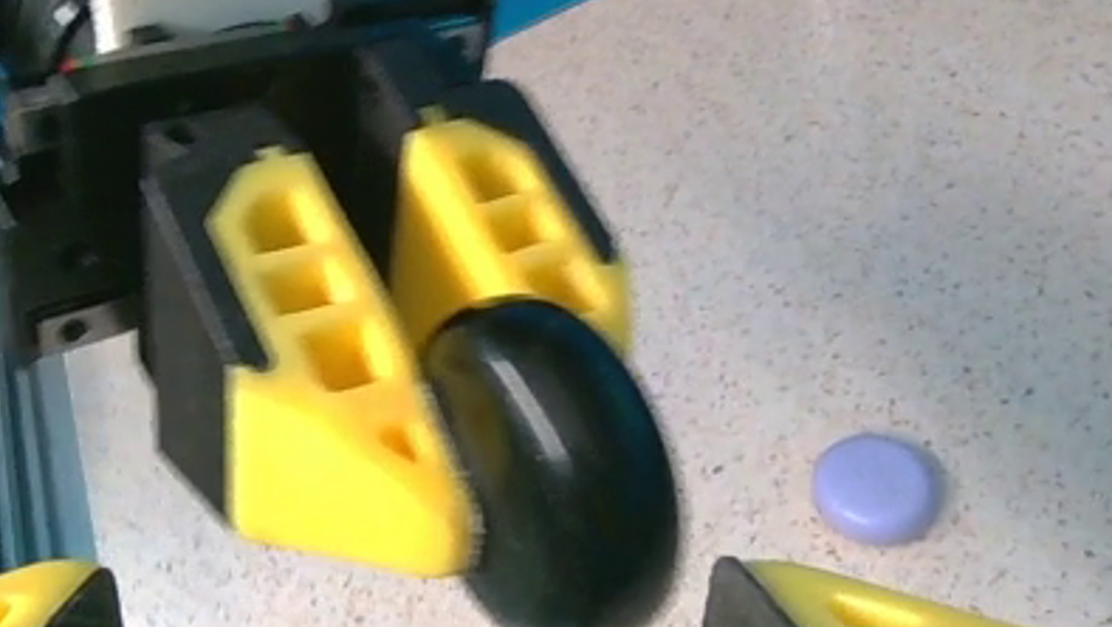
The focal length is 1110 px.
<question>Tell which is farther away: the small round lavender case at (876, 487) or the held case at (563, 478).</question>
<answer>the small round lavender case</answer>
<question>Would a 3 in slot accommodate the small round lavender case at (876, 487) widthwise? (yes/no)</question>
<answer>yes</answer>
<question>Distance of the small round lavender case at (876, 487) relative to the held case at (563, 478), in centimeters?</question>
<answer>around 38.5 cm</answer>
